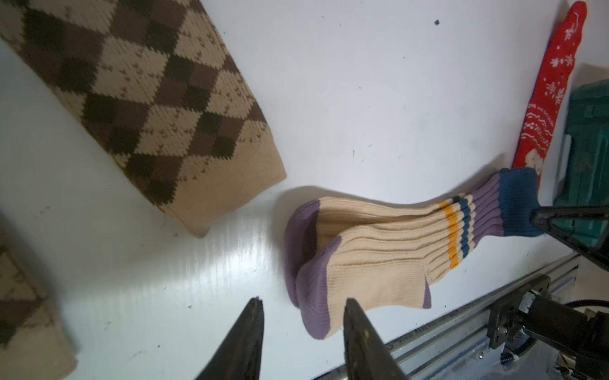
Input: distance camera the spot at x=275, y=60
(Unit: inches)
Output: 5 inches
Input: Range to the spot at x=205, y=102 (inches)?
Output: 5 inches
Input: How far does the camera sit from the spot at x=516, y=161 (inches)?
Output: 11 inches
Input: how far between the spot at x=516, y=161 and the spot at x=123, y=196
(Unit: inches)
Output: 16 inches
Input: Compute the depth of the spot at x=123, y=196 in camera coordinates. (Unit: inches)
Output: 4 inches
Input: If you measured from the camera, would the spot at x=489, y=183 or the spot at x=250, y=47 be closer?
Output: the spot at x=250, y=47
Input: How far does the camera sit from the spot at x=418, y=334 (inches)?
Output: 10 inches
